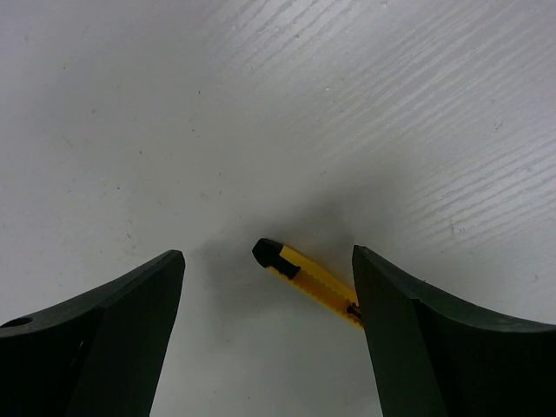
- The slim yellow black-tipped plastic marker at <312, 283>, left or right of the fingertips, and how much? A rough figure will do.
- right by 0.02 m
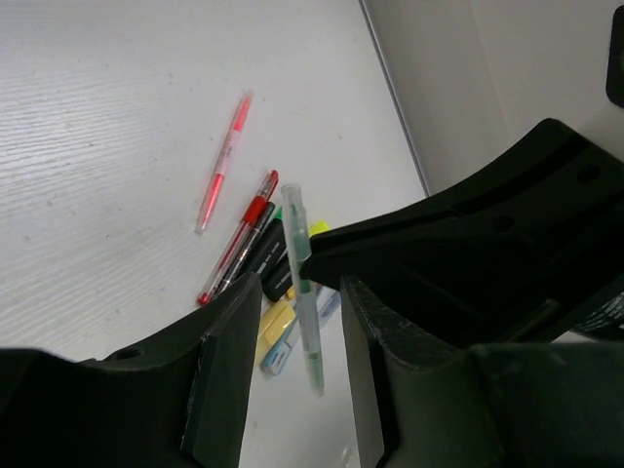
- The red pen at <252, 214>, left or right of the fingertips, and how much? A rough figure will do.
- left by 0.05 m
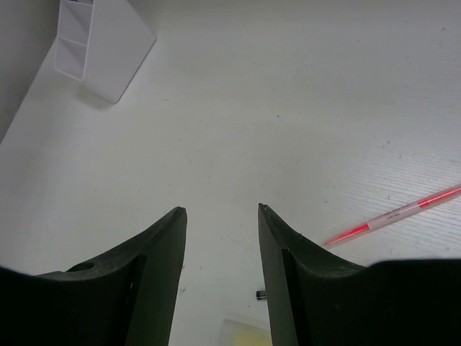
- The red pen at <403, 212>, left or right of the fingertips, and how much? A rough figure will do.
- right by 0.17 m
